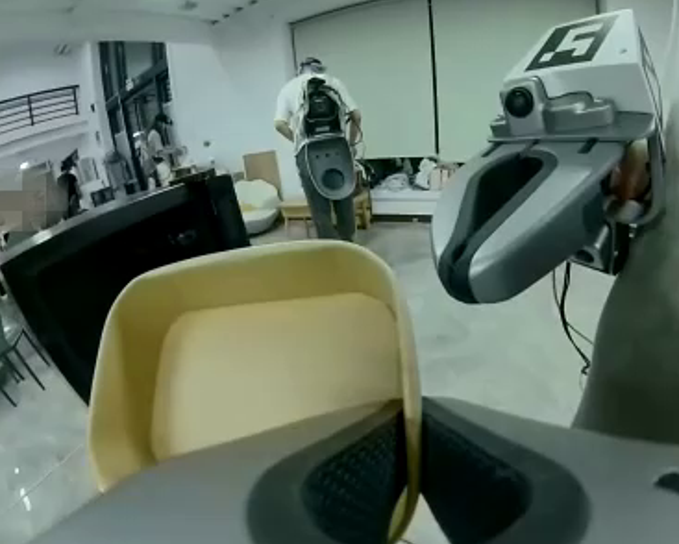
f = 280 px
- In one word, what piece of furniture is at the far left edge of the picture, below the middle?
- Chair
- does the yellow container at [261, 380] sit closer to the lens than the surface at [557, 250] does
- No
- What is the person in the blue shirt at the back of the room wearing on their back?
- The person's shirt is white, not blue, and they are wearing a dark backpack.
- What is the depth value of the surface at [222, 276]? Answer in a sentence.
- It's about 0.149 m away.
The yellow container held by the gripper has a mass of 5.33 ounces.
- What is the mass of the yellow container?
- The yellow container has a mass of 5.33 ounces.
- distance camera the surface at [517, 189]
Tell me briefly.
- Estimated at 0.133 m.
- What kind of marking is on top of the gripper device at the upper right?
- A black and white square marker
